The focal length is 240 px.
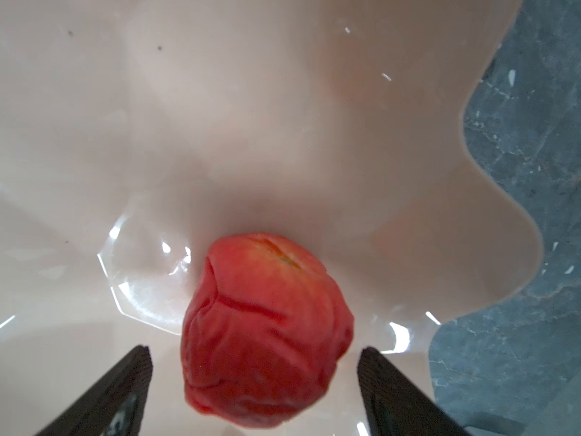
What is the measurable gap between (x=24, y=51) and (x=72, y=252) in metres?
0.068

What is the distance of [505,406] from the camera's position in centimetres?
33.0

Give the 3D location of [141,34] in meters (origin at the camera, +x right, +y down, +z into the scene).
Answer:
(-0.041, -0.048, 0.062)

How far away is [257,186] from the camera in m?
0.105

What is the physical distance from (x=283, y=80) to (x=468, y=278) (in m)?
0.105

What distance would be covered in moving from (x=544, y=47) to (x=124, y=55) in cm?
22.9

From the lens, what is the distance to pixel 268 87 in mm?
80

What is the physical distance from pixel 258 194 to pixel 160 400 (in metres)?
0.129

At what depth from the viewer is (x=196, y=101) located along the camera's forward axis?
7.8 cm

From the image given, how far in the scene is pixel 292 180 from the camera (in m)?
0.105

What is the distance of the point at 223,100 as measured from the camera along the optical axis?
79 mm

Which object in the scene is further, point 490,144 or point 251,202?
point 490,144

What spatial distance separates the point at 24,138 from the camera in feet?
0.212

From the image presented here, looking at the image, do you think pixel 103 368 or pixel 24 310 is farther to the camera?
pixel 103 368

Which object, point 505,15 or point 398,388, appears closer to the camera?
point 398,388

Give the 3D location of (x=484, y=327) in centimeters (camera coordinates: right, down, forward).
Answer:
(17.6, 9.5, 25.4)

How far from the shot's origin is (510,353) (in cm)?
28.9
